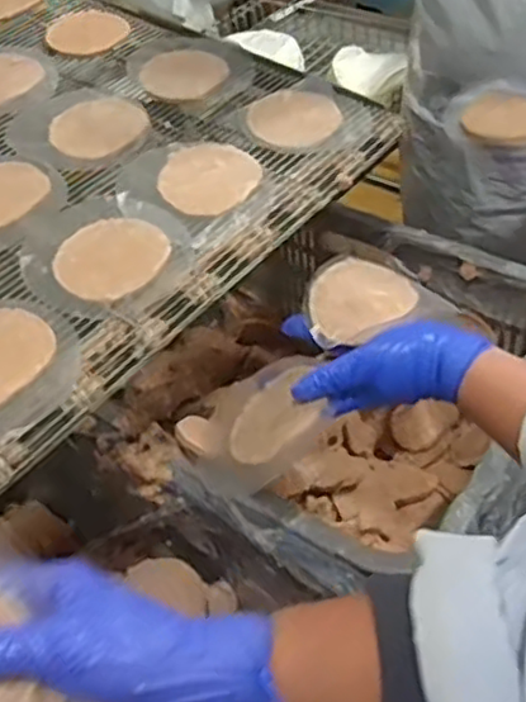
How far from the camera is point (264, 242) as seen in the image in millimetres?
611

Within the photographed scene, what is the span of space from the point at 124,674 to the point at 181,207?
1.200ft

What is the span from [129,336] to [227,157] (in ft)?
0.618

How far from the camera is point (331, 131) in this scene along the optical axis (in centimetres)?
68.3

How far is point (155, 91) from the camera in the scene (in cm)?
71.7

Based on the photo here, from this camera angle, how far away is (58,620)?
1.146 feet

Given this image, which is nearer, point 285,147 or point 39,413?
point 39,413

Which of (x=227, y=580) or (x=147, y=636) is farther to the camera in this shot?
(x=227, y=580)

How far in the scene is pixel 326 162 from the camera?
2.181 feet

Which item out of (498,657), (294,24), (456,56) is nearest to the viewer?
(498,657)

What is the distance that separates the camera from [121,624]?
0.359 metres

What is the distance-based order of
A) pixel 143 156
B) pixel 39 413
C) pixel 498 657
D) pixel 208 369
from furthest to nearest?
1. pixel 208 369
2. pixel 143 156
3. pixel 39 413
4. pixel 498 657

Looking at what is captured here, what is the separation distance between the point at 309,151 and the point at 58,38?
31.9 centimetres

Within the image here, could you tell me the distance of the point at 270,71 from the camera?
0.763 metres

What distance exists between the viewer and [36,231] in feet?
1.995

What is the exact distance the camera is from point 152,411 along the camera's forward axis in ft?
3.043

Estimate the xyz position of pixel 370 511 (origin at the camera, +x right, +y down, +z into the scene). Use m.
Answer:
(0.101, 0.149, 0.749)

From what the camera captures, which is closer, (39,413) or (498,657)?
(498,657)

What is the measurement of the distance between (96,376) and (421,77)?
0.670 meters

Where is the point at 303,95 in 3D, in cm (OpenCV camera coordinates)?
(3.7, -23.5, 71.3)

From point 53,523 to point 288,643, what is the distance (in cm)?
50.3

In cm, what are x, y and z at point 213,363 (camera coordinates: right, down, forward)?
(-6.2, 1.4, 100.3)

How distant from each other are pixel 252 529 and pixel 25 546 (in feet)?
0.961
